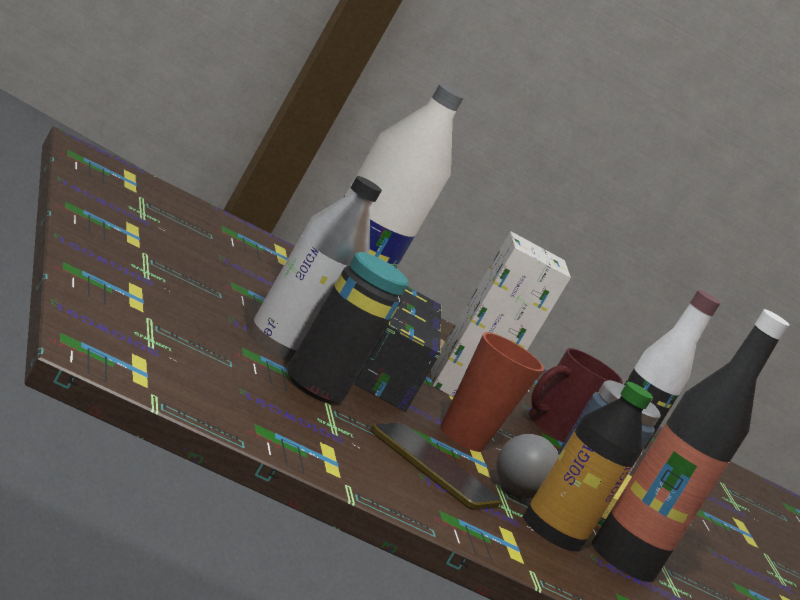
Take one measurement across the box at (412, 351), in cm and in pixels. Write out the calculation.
Real size ≈ 6.2 cm
Endpoints: (382, 336), (433, 363)
Size in the image = √((433 - 382)² + (363 - 336)²) = 58 px
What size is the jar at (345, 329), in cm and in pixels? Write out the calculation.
Real size ≈ 15.5 cm
Endpoints: (308, 394), (385, 262)
Size in the image = √((385 - 308)² + (394 - 262)²) = 153 px
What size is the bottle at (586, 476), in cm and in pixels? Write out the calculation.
Real size ≈ 18.1 cm
Endpoints: (547, 540), (641, 387)
Size in the image = √((641 - 547)² + (540 - 387)²) = 180 px
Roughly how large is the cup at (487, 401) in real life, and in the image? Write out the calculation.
Real size ≈ 12.6 cm
Endpoints: (465, 447), (516, 345)
Size in the image = √((516 - 465)² + (447 - 345)²) = 114 px
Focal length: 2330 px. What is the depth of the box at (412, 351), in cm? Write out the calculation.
Depth = focal length × real size / size in the image = 2330 × 6.2 / 58 = 249.1 cm
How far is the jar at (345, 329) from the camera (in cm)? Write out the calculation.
Depth = focal length × real size / size in the image = 2330 × 15.5 / 153 = 236.0 cm
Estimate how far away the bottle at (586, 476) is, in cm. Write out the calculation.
Depth = focal length × real size / size in the image = 2330 × 18.1 / 180 = 234.3 cm
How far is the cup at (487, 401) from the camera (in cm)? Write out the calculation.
Depth = focal length × real size / size in the image = 2330 × 12.6 / 114 = 257.5 cm
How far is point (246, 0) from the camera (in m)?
5.78
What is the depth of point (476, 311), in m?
2.60
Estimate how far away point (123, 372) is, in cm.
213.4
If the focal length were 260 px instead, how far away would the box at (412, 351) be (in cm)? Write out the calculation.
Depth = focal length × real size / size in the image = 260 × 6.2 / 58 = 27.8 cm
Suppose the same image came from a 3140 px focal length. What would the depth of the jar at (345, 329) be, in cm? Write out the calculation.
Depth = focal length × real size / size in the image = 3140 × 15.5 / 153 = 318.1 cm
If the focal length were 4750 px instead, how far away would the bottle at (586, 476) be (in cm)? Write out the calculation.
Depth = focal length × real size / size in the image = 4750 × 18.1 / 180 = 477.6 cm
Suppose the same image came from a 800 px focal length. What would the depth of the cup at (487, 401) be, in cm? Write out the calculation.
Depth = focal length × real size / size in the image = 800 × 12.6 / 114 = 88.4 cm
